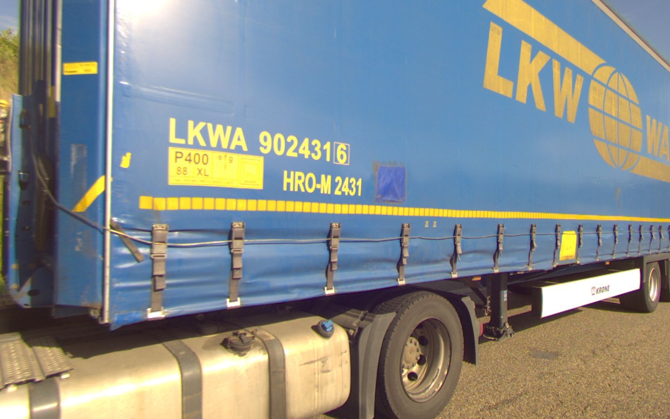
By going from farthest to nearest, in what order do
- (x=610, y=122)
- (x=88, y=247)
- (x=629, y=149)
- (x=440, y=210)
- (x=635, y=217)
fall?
(x=635, y=217) → (x=629, y=149) → (x=610, y=122) → (x=440, y=210) → (x=88, y=247)

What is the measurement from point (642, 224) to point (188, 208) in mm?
6483

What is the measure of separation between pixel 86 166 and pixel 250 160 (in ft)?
2.66

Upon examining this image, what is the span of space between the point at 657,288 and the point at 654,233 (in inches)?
49.2

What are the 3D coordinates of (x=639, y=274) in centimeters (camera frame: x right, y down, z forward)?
(449, 93, 631)

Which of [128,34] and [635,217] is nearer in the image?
[128,34]

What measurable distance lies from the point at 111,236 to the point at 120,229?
4 cm

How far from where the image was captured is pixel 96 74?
1.85 metres

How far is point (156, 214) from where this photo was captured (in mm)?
2061

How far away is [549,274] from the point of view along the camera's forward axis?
5452 mm

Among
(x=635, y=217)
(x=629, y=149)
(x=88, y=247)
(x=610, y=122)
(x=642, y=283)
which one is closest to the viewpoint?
(x=88, y=247)

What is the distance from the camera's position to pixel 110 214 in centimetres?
179

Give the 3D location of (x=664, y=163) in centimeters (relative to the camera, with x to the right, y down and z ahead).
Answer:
(527, -70, 683)

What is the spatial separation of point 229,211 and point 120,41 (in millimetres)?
855

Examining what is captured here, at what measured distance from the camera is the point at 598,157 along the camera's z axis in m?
5.11

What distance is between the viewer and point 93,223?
5.91ft

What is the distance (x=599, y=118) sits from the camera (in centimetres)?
509

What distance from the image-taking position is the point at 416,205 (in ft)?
9.45

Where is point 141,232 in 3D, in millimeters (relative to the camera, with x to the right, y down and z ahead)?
(-813, 94, 1848)

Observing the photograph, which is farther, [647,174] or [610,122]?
[647,174]

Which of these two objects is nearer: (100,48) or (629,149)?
(100,48)

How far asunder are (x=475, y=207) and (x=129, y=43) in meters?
2.51

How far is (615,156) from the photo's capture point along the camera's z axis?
17.9ft
